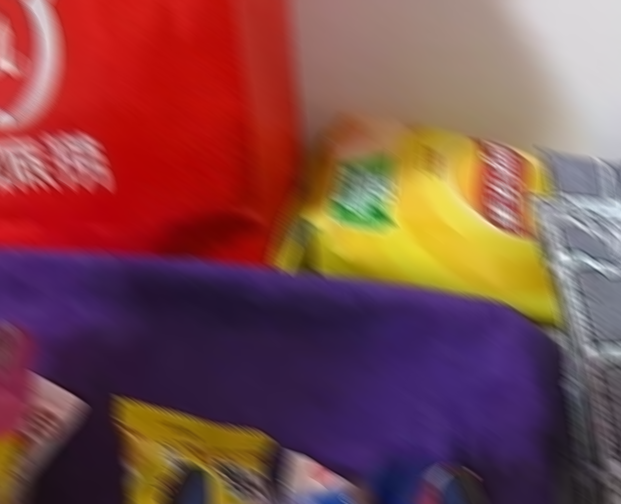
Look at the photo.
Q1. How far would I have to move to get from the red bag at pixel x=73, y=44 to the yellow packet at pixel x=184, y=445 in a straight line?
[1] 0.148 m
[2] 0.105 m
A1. 1

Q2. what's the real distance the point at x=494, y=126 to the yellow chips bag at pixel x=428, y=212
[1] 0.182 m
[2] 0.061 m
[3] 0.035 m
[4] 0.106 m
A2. 4

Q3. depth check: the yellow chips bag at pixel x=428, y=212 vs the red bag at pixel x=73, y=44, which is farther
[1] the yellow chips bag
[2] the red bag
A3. 1

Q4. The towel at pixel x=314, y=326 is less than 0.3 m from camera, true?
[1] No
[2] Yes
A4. 2

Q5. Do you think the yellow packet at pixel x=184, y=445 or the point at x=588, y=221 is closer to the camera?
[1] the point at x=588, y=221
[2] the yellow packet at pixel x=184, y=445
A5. 2

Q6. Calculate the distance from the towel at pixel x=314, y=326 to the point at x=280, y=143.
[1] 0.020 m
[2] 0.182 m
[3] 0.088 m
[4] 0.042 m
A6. 3

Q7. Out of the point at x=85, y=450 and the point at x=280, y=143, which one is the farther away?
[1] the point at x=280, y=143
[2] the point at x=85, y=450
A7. 1

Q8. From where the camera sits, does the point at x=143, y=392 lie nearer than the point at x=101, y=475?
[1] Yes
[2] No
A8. 2

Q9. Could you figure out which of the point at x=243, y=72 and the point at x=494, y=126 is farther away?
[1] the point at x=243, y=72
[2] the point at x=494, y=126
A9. 2

